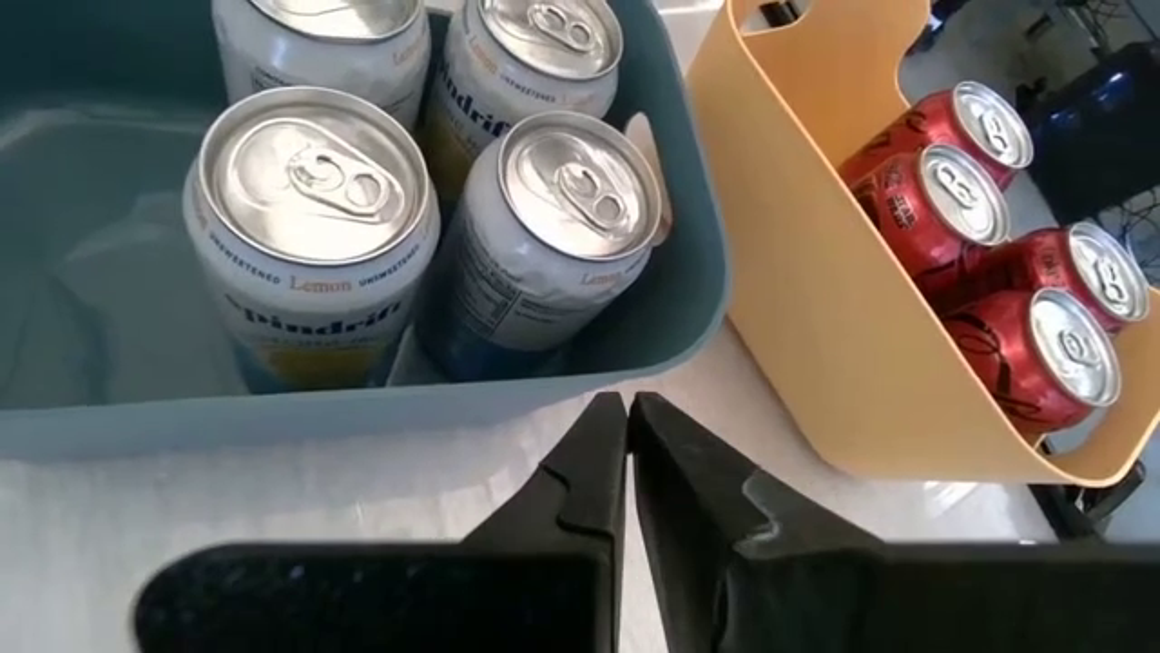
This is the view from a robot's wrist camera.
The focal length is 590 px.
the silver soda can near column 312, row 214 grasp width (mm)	56
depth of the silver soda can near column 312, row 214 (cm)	13.5
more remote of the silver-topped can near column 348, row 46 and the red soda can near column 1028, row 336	red soda can
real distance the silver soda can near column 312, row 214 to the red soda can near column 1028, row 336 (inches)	11.0
